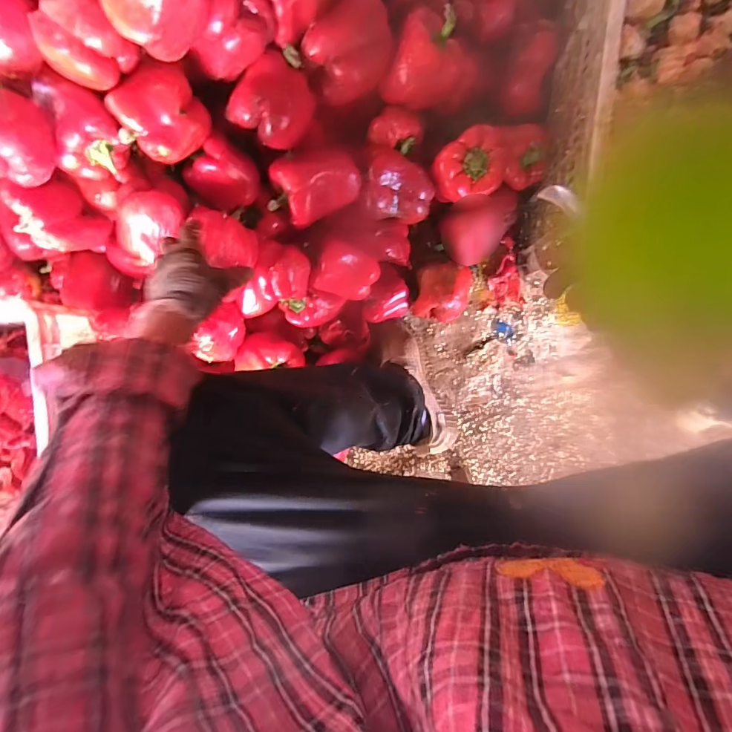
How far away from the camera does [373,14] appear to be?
19.61 inches

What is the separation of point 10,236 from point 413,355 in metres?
0.582

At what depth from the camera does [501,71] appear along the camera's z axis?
0.614 metres

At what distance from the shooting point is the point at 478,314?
0.734 metres

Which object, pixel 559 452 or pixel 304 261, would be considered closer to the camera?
pixel 304 261

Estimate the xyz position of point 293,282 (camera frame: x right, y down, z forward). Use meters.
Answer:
(-0.102, -0.117, 0.586)

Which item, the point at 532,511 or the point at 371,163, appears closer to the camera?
the point at 532,511

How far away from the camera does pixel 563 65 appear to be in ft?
1.816

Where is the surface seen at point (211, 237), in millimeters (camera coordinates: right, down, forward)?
(-199, -167, 540)

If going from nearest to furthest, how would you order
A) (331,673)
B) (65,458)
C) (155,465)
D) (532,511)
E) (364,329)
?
(331,673)
(65,458)
(155,465)
(532,511)
(364,329)

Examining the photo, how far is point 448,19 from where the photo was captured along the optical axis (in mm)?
498

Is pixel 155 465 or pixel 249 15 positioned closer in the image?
pixel 155 465

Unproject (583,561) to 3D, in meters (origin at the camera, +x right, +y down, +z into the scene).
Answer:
(0.133, 0.119, 0.255)

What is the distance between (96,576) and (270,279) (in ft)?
1.370

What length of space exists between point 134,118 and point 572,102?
528 mm

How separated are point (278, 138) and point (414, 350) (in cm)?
36.9

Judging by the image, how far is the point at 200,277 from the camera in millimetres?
427

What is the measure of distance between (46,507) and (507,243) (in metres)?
0.682

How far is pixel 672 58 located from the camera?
597 mm

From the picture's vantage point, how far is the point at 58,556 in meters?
0.231

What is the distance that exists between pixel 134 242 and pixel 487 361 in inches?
22.63

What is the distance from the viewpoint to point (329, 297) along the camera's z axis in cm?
65.0

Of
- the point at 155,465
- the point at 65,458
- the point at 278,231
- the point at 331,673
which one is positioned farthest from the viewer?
the point at 278,231
